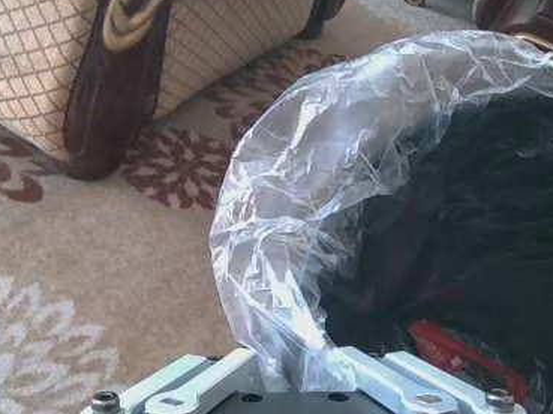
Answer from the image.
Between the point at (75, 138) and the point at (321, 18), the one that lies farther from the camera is the point at (321, 18).
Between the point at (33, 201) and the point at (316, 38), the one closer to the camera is the point at (33, 201).
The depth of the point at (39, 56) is 72.7 cm.
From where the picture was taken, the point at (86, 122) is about 77.1 cm away.
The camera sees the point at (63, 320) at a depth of 68.5 cm.
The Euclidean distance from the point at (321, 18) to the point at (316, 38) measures 6.3 cm.
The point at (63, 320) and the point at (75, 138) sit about 24.9 cm from each other.
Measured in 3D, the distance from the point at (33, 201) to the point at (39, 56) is 20.7 cm.
